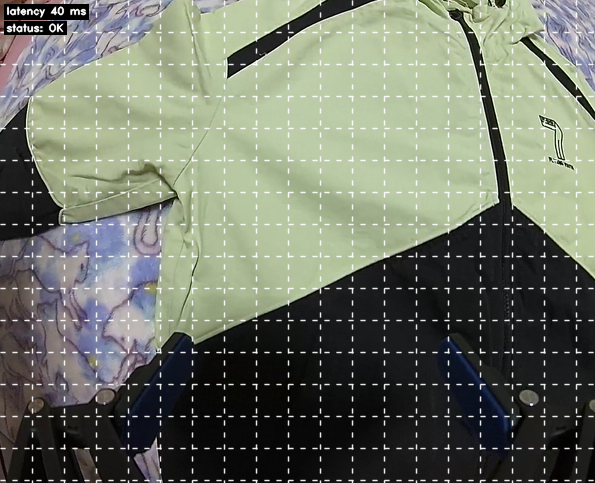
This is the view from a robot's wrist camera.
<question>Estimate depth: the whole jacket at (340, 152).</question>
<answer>203 millimetres</answer>
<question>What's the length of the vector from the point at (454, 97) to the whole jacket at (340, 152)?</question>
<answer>127 millimetres</answer>
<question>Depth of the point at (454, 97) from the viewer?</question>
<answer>209 millimetres</answer>
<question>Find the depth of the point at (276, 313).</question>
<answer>191 millimetres</answer>
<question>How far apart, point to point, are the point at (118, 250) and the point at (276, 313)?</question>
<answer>141 millimetres</answer>
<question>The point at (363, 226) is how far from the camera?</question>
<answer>197 millimetres</answer>
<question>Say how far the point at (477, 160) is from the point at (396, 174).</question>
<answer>78 millimetres</answer>
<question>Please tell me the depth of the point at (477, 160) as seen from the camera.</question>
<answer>202 millimetres</answer>
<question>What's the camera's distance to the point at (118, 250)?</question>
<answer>207 millimetres</answer>
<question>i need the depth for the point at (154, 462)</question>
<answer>182 millimetres</answer>
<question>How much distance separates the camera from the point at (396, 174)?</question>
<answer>201 millimetres</answer>
